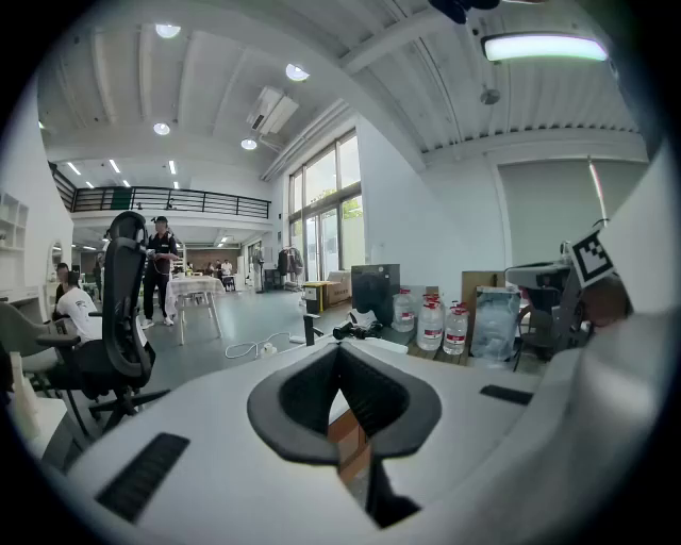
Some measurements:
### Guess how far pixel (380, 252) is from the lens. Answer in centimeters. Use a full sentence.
From the viewpoint of this photo, pixel (380, 252) is 290cm away.

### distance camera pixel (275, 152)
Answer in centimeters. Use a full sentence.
The camera depth at pixel (275, 152) is 525cm.

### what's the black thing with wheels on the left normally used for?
Sitting at a desk

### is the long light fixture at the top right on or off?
The long light at the top right is on.

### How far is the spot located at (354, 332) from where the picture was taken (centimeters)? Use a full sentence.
The photo places the spot located at (354, 332) at a depth of 82cm.

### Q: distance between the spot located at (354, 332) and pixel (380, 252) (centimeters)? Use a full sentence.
The estimated distance from pixel (380, 252) to the spot located at (354, 332) is 228cm.

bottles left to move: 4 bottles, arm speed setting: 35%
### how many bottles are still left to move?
There are 4 bottles left to move.

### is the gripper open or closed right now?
Looks closed, tips together

